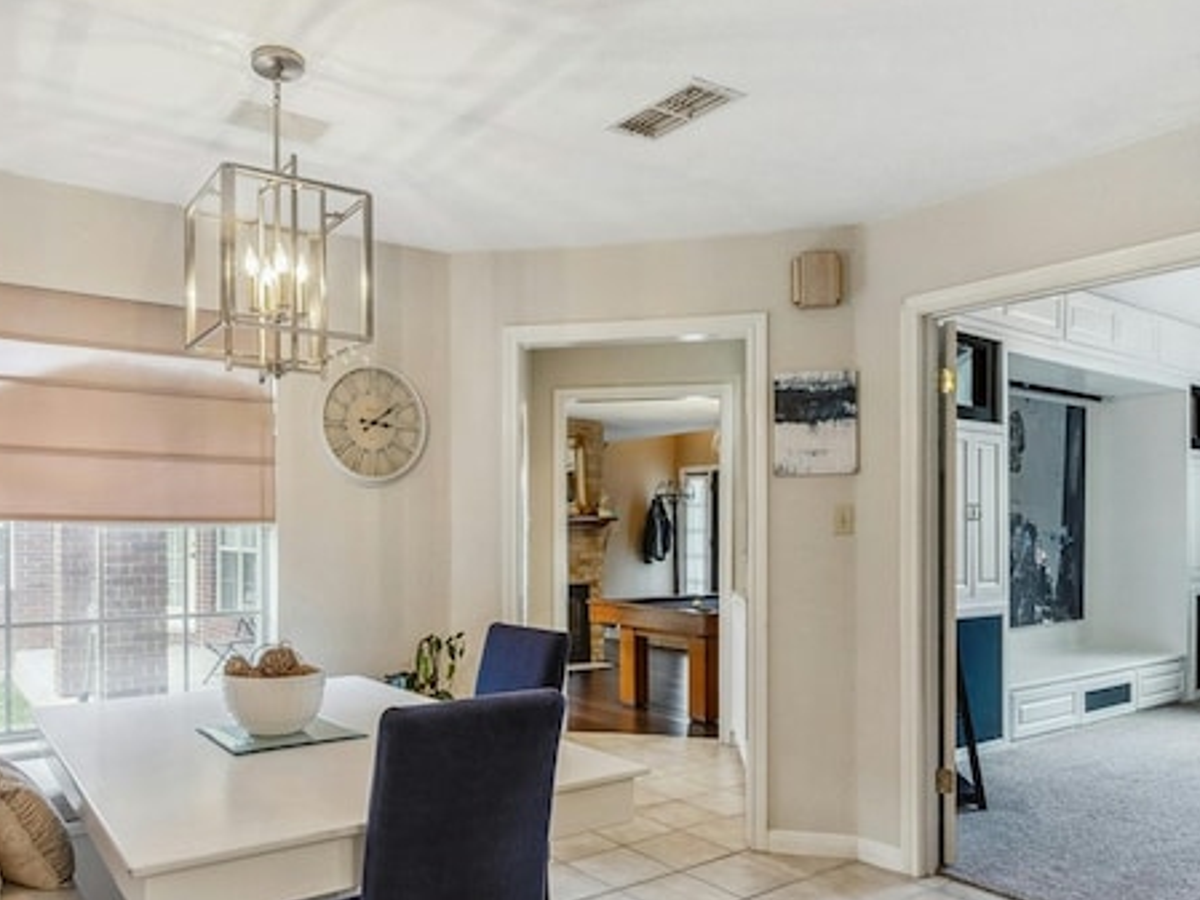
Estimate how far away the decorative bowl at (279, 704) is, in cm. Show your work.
Edge pixels: (224, 700), (323, 695)
True size ≈ 25.7 cm
Size in pixels = sqrt((323 - 224)^2 + (700 - 695)^2) = 99 px
Focal length ≈ 900 px
Depth = focal length * true size / size in pixels = 900 * 25.7 / 99 = 233.6 cm
